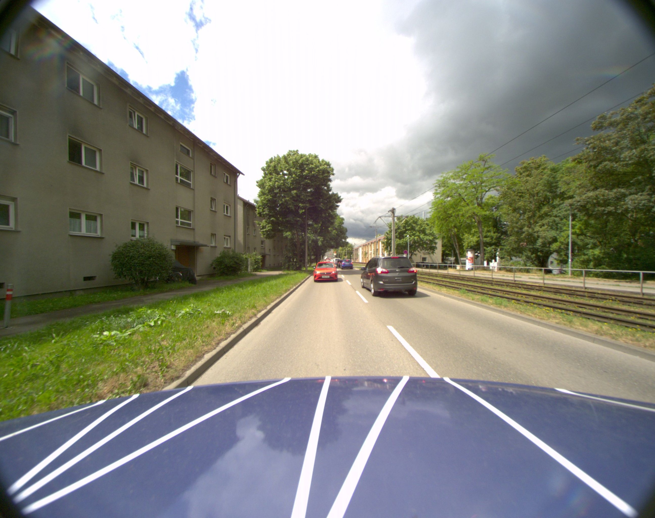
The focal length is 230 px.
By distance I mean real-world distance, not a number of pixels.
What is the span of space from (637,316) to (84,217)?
61.9 feet

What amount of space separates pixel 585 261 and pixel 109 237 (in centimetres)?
3489

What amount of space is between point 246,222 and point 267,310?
1038 inches

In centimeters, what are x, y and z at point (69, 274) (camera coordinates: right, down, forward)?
(-983, 48, 874)

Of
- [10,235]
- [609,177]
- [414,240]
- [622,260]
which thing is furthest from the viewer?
[414,240]

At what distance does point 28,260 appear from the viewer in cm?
762

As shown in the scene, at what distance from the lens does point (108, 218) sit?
10.1 m

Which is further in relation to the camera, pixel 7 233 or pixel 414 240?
pixel 414 240

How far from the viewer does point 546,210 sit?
82.7 ft

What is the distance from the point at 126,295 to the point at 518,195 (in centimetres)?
4151

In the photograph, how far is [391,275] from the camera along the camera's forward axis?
27.8 feet

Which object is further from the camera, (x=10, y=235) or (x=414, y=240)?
(x=414, y=240)

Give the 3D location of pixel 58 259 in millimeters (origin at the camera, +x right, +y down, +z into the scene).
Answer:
(-9859, -82, 8395)

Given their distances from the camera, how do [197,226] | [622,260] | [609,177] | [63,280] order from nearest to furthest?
[63,280] → [197,226] → [609,177] → [622,260]

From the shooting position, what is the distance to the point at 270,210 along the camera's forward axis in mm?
24048

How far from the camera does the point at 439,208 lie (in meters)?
31.7

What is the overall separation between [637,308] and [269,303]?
487 inches

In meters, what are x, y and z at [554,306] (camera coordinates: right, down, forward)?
(8.19, 1.61, 8.34)

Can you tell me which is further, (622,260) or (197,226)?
(622,260)

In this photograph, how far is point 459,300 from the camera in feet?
27.7

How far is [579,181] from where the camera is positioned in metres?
18.7

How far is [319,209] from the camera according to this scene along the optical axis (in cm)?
2973

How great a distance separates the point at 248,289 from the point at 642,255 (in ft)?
88.6
